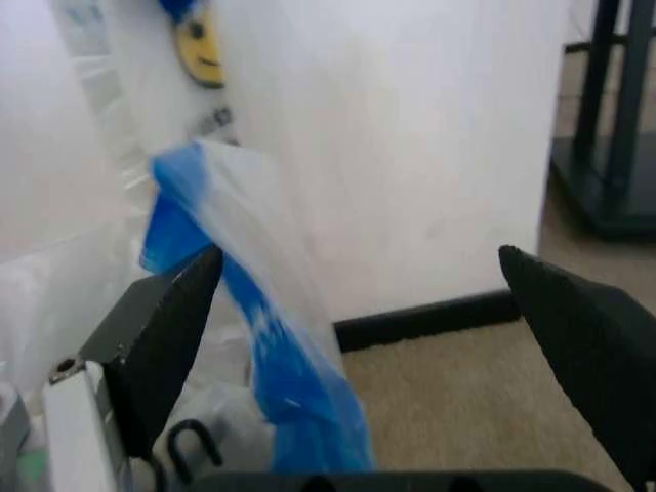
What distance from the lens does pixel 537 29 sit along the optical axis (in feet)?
1.429

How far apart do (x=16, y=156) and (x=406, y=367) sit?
0.621 metres

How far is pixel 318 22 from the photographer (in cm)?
42.0

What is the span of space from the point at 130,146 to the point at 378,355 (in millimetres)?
451

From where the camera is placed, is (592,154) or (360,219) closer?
(360,219)

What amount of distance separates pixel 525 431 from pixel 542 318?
44.5cm

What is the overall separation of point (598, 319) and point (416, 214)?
0.447m

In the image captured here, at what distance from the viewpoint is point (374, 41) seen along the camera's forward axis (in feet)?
1.414

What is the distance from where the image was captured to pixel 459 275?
1.827ft

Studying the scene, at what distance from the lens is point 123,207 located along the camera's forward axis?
0.486m

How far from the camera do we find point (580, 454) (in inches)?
16.53

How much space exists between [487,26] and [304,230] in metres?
0.325

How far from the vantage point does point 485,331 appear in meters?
0.581

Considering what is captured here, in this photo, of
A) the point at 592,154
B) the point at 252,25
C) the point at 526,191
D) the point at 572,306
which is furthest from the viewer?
the point at 592,154

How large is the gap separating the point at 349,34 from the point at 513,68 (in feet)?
0.751

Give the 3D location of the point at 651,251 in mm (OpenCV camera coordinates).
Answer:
(664, 2, 664)

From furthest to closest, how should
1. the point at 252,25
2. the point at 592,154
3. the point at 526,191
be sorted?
the point at 592,154, the point at 526,191, the point at 252,25

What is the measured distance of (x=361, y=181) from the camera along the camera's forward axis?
49.4 cm

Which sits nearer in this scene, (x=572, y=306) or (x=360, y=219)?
(x=572, y=306)

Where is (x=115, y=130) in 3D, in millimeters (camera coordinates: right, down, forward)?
(-276, -119, 439)

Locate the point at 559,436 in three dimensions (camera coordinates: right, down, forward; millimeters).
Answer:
(316, 187, 440)

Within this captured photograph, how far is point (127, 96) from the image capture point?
0.427 meters

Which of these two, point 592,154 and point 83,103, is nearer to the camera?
point 83,103
